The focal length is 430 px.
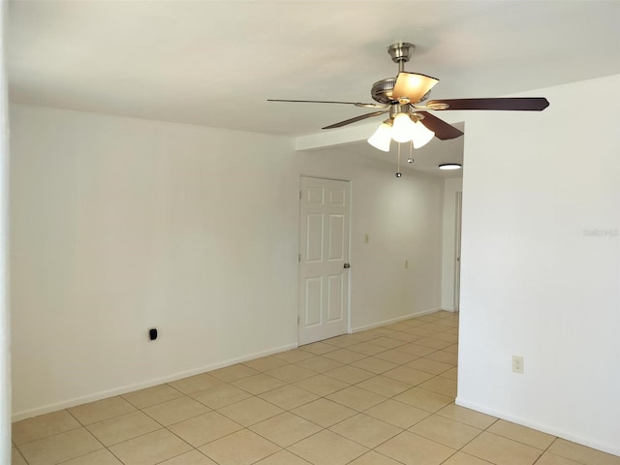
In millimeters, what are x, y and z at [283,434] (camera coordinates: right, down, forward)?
(-180, 1367, 2910)

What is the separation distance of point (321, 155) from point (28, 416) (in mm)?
3654

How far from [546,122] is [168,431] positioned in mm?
3335

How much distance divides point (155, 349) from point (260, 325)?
1.12 m

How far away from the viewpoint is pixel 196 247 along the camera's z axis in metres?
4.00

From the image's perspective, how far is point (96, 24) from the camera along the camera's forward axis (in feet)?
6.16

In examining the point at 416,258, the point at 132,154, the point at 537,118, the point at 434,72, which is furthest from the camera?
the point at 416,258

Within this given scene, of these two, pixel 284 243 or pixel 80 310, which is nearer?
pixel 80 310

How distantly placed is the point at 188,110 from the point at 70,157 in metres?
0.97

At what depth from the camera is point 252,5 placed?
66.8 inches

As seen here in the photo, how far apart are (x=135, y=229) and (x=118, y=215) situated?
0.17 metres

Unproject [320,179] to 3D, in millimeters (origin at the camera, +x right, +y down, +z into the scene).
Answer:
(120, -625, 5086)

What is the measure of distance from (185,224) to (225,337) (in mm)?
1199

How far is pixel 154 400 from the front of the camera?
3457 mm

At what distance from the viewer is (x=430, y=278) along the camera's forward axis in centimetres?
697

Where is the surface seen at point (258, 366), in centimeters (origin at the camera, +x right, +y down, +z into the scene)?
(-51, 133, 426)

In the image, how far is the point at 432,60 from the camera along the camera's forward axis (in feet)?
7.55

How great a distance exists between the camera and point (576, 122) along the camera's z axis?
2.80 metres

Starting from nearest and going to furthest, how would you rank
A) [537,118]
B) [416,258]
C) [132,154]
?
[537,118], [132,154], [416,258]

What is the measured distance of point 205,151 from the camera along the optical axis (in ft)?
13.3

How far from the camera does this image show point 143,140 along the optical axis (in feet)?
12.0

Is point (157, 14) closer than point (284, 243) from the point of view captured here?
Yes

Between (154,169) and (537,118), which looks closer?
(537,118)
